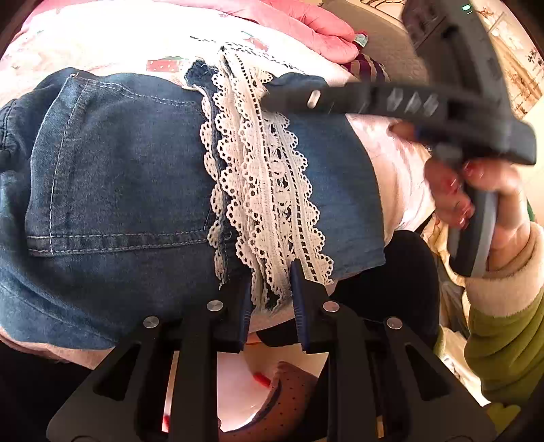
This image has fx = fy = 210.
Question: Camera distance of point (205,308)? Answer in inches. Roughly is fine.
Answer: 3 inches

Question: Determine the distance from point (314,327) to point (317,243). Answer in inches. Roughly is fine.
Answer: 3 inches

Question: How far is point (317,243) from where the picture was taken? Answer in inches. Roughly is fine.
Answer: 6 inches

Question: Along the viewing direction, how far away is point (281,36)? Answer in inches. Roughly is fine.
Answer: 19 inches

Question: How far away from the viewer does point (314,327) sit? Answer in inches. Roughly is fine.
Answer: 3 inches

